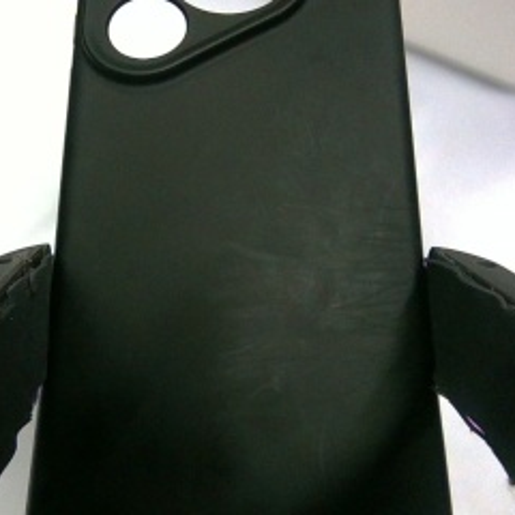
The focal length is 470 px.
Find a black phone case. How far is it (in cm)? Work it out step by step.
Pixel: (239, 402)
Opposite edges: (55, 255), (420, 257)
Apparent size = sqrt((420 - 55)**2 + (257 - 255)**2) = 365 px
True size ~ 6.9 cm
Depth = focal length * true size / apparent size = 470 * 6.9 / 365 = 8.9 cm
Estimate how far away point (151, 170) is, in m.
0.09
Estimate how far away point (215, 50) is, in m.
0.09
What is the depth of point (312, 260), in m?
0.09
